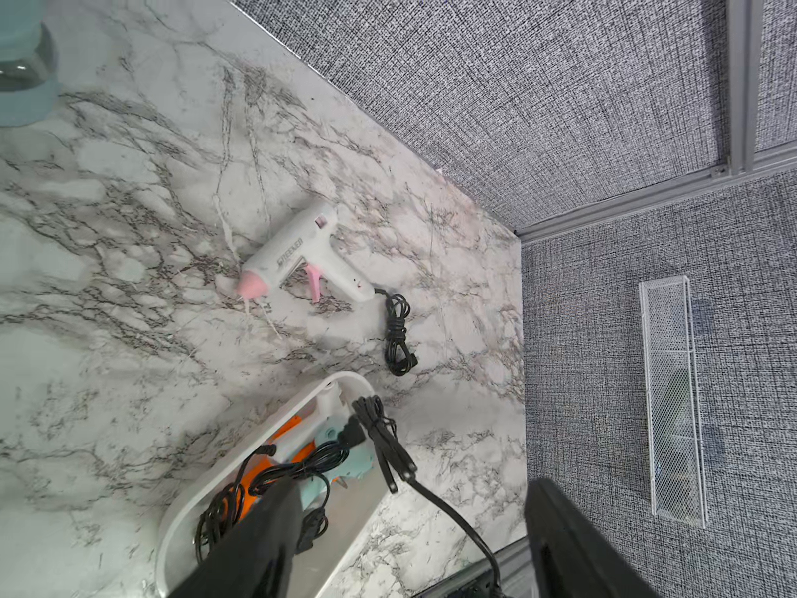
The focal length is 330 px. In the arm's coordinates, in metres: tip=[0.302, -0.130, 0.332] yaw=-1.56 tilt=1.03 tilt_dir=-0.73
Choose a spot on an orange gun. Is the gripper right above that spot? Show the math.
Orange gun: at (259, 467)
Spot straight below the gripper: (149, 419)
Error right in the picture: about 0.085 m
Error up in the picture: about -0.046 m
Picture right, in the arm's axes = (cos(yaw), sin(yaw)) = (cos(-1.56), sin(-1.56)) = (0.011, -1.000)
Picture up, in the arm's axes = (-sin(yaw), cos(yaw)) = (1.000, 0.011)
Move = error right * picture right + error up * picture up = 0.085 * (0.011, -1.000) + (-0.046) * (1.000, 0.011) = (-0.045, -0.086) m
Target = tip + move = (0.302, -0.130) + (-0.045, -0.086) = (0.257, -0.216) m
Distance to move = sqrt((-0.045)^2 + (-0.086)^2) = 0.097 m
Lined up (within 0.02 m)? 0.097 >= 0.02, so no
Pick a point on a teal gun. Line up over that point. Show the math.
Teal gun: at (355, 465)
Spot straight below the gripper: (149, 419)
Error right in the picture: about 0.193 m
Error up in the picture: about -0.059 m
Picture right, in the arm's axes = (cos(yaw), sin(yaw)) = (cos(-1.56), sin(-1.56)) = (0.011, -1.000)
Picture up, in the arm's axes = (-sin(yaw), cos(yaw)) = (1.000, 0.011)
Move = error right * picture right + error up * picture up = 0.193 * (0.011, -1.000) + (-0.059) * (1.000, 0.011) = (-0.057, -0.194) m
Target = tip + move = (0.302, -0.130) + (-0.057, -0.194) = (0.245, -0.324) m
Distance to move = sqrt((-0.057)^2 + (-0.194)^2) = 0.202 m
Lined up before the move (within 0.02 m)? 0.202 >= 0.02, so no
